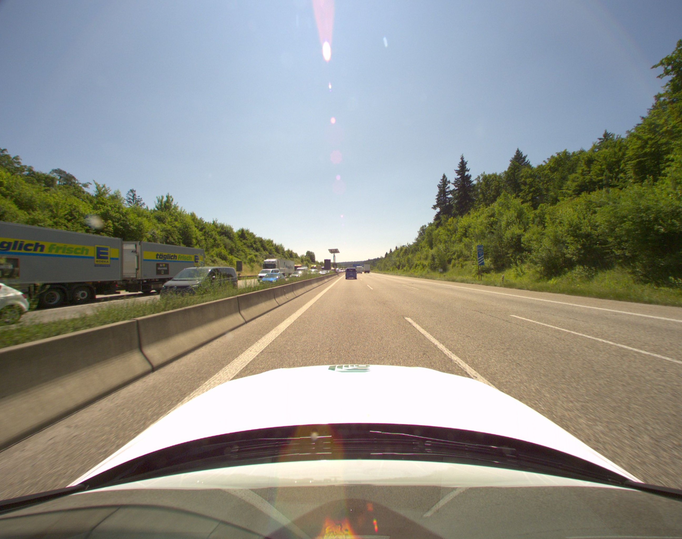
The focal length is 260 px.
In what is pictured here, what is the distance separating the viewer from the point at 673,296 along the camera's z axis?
39.5 ft

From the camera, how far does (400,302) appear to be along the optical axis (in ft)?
38.1

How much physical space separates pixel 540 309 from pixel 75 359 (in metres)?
11.9

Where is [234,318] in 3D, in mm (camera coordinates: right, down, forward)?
(-3022, 1358, 6936)

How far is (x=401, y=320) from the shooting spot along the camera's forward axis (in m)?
7.50

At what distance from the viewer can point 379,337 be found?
562 cm

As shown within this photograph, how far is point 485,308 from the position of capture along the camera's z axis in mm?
9543

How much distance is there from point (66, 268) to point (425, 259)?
71.0m

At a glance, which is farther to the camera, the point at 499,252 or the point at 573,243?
the point at 499,252

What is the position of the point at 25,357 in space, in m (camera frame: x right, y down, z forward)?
(-3.22, 0.88, 2.56)

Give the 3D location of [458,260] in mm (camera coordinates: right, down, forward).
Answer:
(20522, -1335, 46477)

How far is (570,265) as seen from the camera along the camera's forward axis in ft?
69.2

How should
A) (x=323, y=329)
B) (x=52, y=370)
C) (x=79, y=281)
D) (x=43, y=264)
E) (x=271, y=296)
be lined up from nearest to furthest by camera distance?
(x=52, y=370) → (x=323, y=329) → (x=271, y=296) → (x=43, y=264) → (x=79, y=281)

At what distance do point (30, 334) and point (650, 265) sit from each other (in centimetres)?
2498

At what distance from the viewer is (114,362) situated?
3465mm

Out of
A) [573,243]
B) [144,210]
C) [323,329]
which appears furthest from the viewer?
[144,210]

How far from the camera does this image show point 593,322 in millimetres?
6876

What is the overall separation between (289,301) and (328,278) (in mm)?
24489

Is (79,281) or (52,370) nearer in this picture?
(52,370)

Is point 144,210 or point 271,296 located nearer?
point 271,296

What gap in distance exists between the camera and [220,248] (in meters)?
65.6

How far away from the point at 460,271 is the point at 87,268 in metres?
41.0

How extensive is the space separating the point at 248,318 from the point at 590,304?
12.8 meters
